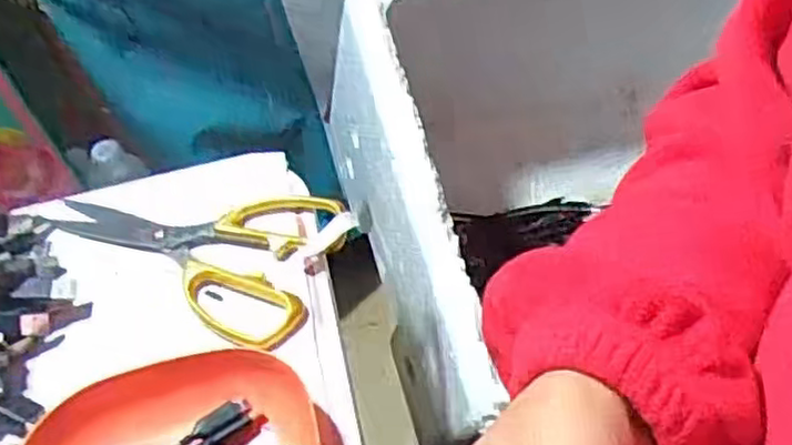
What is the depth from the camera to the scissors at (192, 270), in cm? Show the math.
Edges: (45, 218), (356, 220)
True size across the view ≈ 18.2 cm
Apparent size = √((356 - 45)² + (220 - 218)²) = 311 px
Focal length ≈ 780 px
Depth = focal length × true size / apparent size = 780 × 18.2 / 311 = 45.6 cm
